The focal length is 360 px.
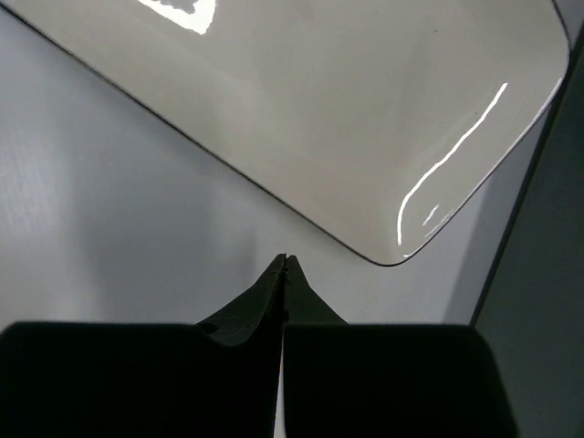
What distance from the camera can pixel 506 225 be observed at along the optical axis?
0.863 ft

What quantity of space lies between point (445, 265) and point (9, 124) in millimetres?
266

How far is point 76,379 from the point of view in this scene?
0.031 metres

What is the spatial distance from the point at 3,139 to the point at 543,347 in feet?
1.045

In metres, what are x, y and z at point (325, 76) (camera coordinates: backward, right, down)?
(-0.179, 0.013, -0.070)

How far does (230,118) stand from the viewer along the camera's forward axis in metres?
0.174

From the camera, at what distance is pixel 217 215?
7.62 inches

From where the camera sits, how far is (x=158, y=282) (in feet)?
0.657

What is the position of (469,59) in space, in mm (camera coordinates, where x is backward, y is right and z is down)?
(-199, 95, -88)

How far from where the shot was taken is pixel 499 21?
19.4cm

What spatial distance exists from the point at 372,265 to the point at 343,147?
8.6cm

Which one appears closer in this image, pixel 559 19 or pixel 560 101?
pixel 559 19

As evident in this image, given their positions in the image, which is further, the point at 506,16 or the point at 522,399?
the point at 522,399

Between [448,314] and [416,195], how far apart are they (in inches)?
4.68

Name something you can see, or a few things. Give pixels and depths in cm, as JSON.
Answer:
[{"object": "plate", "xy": [319, 100], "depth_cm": 18.4}]

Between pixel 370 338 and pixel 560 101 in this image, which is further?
pixel 560 101

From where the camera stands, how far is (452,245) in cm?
25.6

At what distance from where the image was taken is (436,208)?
235mm
